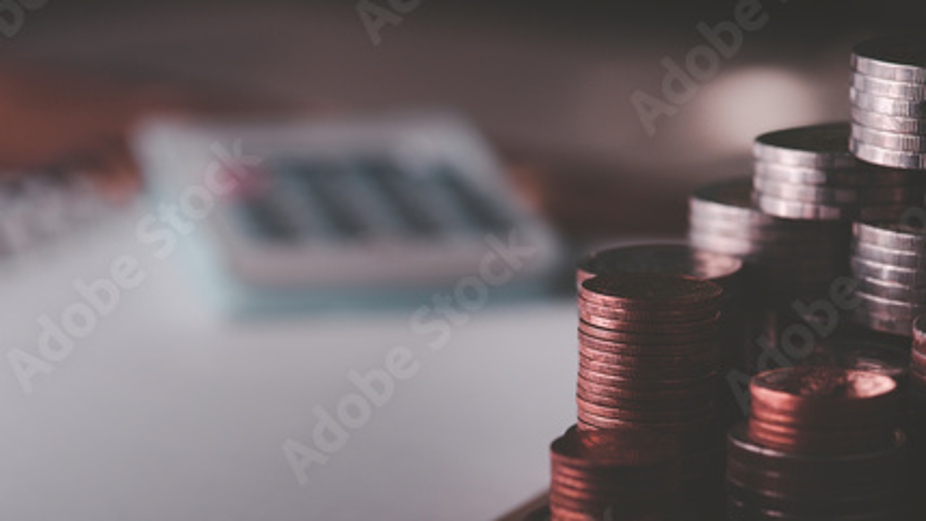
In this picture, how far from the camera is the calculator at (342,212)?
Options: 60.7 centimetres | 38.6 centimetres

60.7 centimetres

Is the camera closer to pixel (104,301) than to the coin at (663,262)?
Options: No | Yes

No

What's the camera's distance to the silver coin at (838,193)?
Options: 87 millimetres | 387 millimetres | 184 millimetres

387 millimetres

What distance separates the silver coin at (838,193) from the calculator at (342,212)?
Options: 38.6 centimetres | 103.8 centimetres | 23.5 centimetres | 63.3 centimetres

23.5 centimetres

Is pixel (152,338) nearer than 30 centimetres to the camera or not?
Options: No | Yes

No

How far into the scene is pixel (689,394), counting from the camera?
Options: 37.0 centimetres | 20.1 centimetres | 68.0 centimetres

37.0 centimetres

